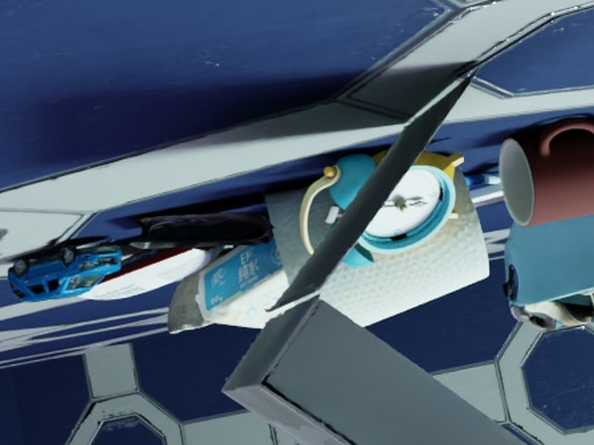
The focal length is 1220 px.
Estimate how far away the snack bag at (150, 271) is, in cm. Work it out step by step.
Edge pixels: (81, 296), (219, 249)
True size ≈ 14.2 cm
Size in pixels = sqrt((219 - 81)^2 + (296 - 249)^2) = 146 px
Depth = focal length * true size / size in pixels = 1220 * 14.2 / 146 = 118.7 cm
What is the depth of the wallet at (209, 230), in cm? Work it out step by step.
Edge pixels: (131, 241), (272, 235)
True size ≈ 11.9 cm
Size in pixels = sqrt((272 - 131)^2 + (241 - 235)^2) = 141 px
Depth = focal length * true size / size in pixels = 1220 * 11.9 / 141 = 103.0 cm
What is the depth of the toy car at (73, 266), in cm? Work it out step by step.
Edge pixels: (7, 279), (124, 259)
True size ≈ 10.6 cm
Size in pixels = sqrt((124 - 7)^2 + (279 - 259)^2) = 119 px
Depth = focal length * true size / size in pixels = 1220 * 10.6 / 119 = 108.7 cm
